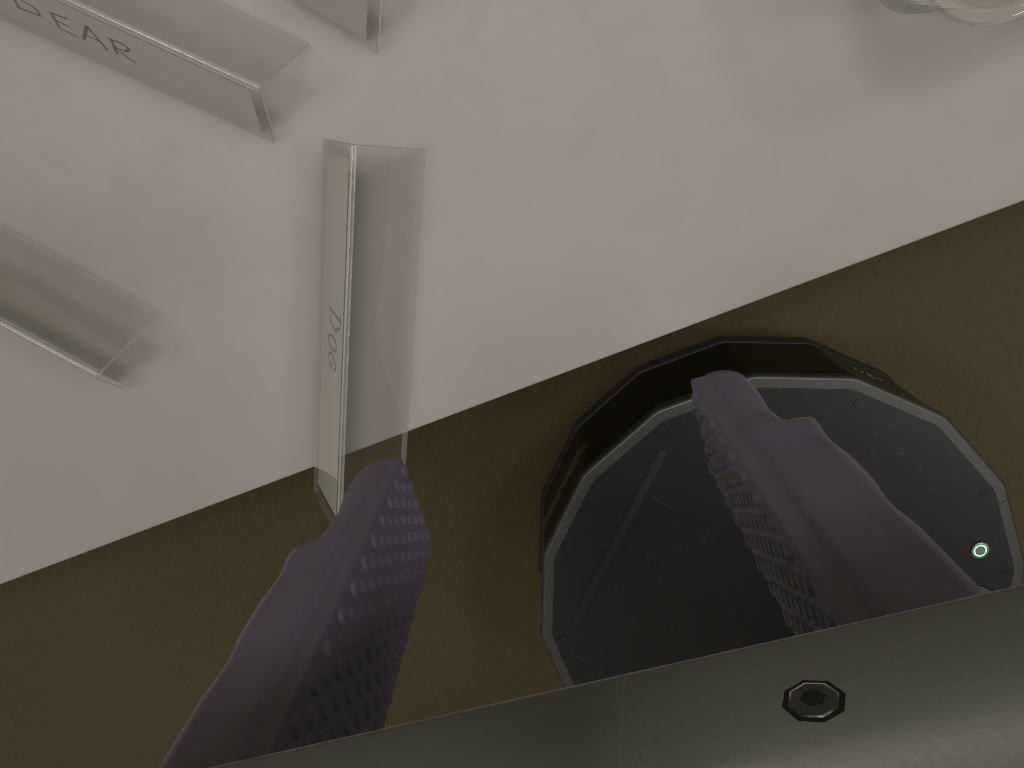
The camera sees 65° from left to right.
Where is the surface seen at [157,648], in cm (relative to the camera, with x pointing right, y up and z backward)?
(-58.6, -43.7, -133.0)

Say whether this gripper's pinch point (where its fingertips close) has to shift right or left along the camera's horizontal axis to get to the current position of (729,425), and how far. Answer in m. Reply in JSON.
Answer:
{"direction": "right", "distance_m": 0.029}

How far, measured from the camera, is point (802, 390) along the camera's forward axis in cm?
91.2

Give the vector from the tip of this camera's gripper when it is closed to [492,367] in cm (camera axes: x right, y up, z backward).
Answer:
(-2.0, 2.7, -21.0)

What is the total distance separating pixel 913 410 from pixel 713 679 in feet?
3.130

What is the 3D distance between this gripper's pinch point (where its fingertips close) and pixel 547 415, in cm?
101.0

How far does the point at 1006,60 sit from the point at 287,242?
0.329 m

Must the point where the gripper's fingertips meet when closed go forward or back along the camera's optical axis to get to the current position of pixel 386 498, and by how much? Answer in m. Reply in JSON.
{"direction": "back", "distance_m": 0.019}

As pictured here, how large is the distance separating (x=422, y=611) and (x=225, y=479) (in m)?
0.935

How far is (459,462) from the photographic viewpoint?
1.219 meters

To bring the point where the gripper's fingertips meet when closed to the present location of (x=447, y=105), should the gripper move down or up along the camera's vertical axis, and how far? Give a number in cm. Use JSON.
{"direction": "up", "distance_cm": 14.3}

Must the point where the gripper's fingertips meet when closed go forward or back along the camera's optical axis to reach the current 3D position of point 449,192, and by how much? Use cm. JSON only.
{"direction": "forward", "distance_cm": 18.6}

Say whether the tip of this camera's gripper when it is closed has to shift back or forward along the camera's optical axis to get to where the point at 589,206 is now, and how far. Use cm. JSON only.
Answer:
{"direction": "forward", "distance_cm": 18.6}

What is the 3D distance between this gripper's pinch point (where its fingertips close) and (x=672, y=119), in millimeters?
230

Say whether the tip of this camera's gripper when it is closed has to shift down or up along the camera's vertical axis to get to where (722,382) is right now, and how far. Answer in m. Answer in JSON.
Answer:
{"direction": "up", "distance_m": 0.019}

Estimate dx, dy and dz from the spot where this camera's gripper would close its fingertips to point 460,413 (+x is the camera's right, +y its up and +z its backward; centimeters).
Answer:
(-8.7, -2.5, -101.1)

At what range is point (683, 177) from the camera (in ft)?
1.200

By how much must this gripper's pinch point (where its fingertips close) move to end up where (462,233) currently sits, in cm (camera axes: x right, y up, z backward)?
(-3.3, 8.9, -19.1)

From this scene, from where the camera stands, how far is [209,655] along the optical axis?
133.1 cm

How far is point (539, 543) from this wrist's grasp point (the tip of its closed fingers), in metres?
1.000
